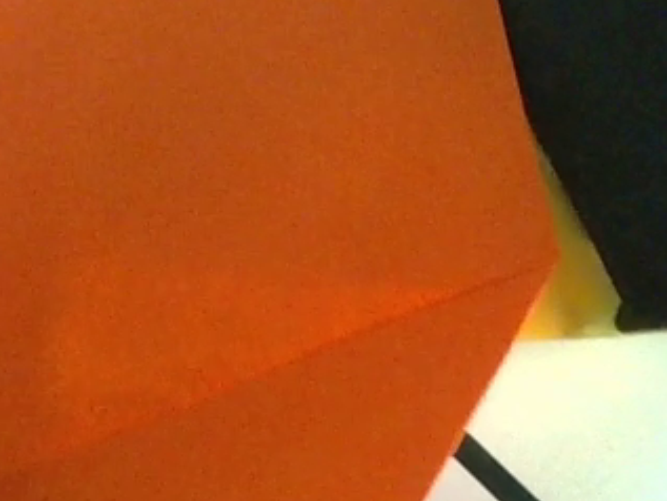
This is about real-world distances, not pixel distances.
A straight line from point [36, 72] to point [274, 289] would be 2 inches long.
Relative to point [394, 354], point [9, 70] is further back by 1 inch.
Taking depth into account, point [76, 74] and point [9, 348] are 2 inches apart.
